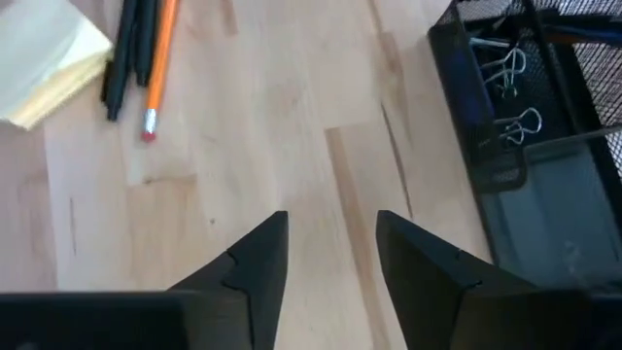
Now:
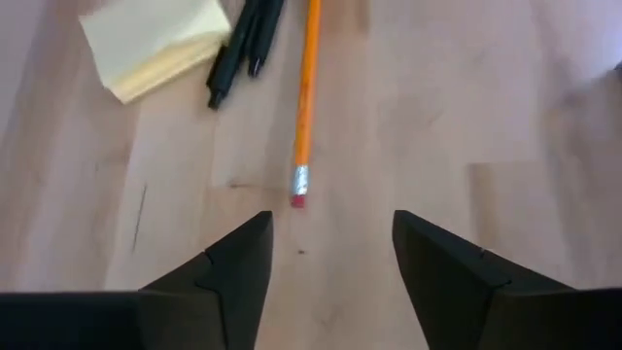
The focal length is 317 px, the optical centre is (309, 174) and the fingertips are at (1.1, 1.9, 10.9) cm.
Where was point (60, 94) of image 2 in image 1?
out of view
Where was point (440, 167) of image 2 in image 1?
[305, 137]
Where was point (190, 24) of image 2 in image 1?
[70, 50]
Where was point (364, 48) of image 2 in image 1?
[234, 46]
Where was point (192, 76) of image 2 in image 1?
[86, 94]
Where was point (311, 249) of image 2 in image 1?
[218, 218]
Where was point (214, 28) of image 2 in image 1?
[94, 50]
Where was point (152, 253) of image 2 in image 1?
[93, 250]
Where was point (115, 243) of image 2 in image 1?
[57, 251]
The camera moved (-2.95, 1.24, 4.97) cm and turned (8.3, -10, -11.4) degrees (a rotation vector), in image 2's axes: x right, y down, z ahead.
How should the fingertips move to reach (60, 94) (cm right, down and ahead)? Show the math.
Match in image 1: out of view, so can't triangulate
Depth ≈ 18.6 cm
Right of the camera ≈ -14.8 cm
Down from the camera ≈ -4.8 cm
From the fingertips = (right, down, depth) - fingertips = (-14.8, -4.8, 18.6) - (1.1, 1.9, 10.9) = (-15.9, -6.7, 7.7) cm
If I closed now, would that point be between the fingertips? no
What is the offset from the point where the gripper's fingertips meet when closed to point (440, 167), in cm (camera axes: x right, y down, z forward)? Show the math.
Match in image 1: (305, 137)
Lens distortion: small
Corrected for the turn = (305, 137) rotated by (-8.3, 10, 11.4) degrees = (363, 188)
Shift in x = 363 - 440 = -77 px
Pixels from centre = 363 - 309 = 54 px
Depth = (focal length × move right - pixels from centre × move ahead) / shift = (317 × (-2.95) - 54 × 4.97) / (-77) = (-935.15 - 268.38) / (-77) = -1203.53 / (-77) = 15.6 cm
Right of the camera = (x - centre x) × depth / focal length = (440 - 309) × 15.6 / 317 = 6.4 cm
Down from the camera = (y - centre y) × depth / focal length = (167 - 174) × 15.6 / 317 = -0.3 cm
From the fingertips = (right, down, depth) - fingertips = (6.4, -0.3, 15.6) - (1.1, 1.9, 10.9) = (5.3, -2.2, 4.7) cm
If I closed now, would that point be between the fingertips? no
